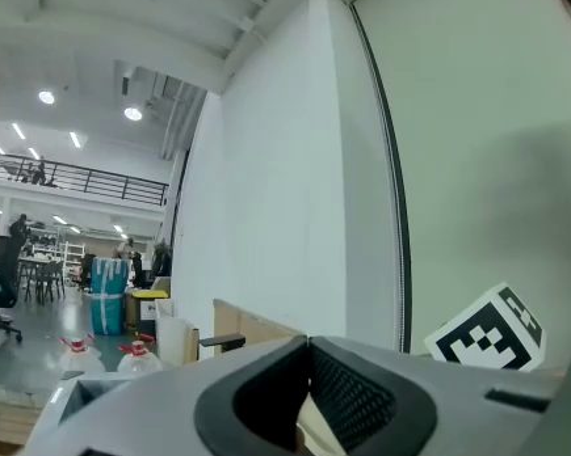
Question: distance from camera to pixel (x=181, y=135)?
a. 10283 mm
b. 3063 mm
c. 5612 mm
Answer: c.

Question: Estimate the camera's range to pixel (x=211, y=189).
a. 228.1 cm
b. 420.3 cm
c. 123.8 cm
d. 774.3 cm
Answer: c.

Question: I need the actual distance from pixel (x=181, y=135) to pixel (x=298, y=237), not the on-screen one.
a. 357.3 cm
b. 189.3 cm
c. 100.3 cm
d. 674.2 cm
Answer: d.

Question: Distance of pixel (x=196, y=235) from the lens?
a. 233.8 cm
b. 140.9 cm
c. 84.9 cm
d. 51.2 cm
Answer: b.

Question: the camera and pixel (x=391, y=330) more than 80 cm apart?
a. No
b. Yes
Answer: a.

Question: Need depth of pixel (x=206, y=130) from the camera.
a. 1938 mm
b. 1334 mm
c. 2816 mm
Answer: a.

